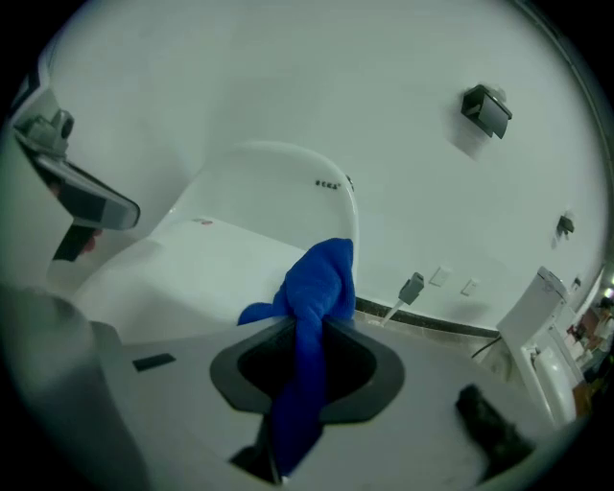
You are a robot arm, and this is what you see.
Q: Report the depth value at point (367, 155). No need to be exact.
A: 17 inches
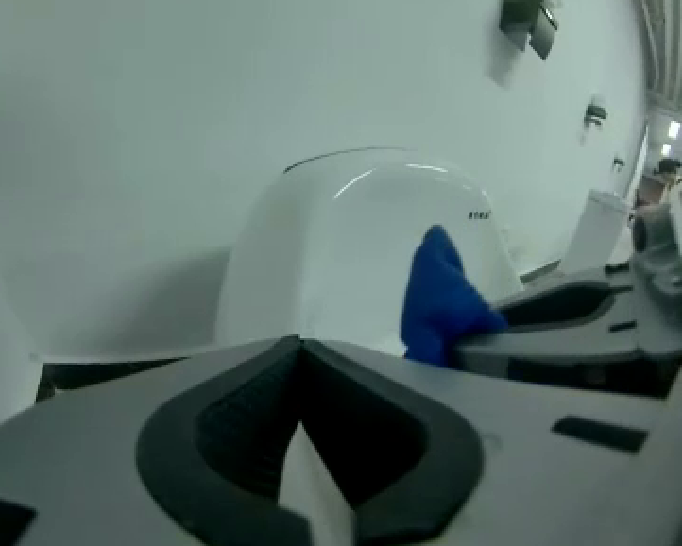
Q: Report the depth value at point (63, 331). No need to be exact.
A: 16 inches
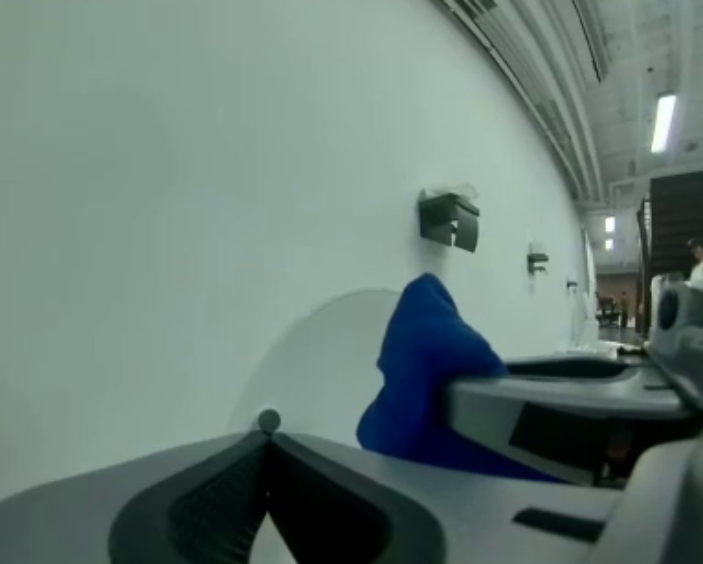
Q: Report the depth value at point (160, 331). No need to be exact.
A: 13 inches
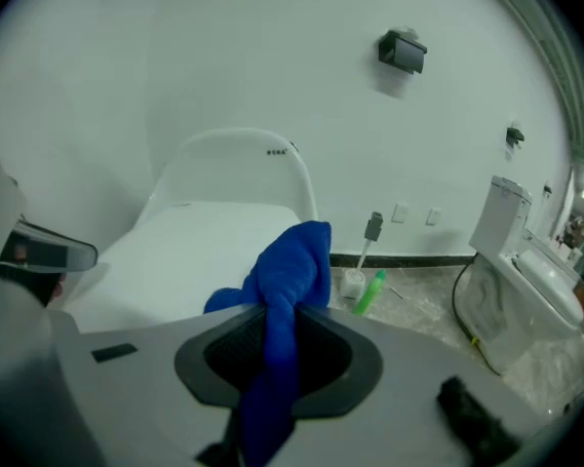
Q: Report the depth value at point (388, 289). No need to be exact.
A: 28 inches
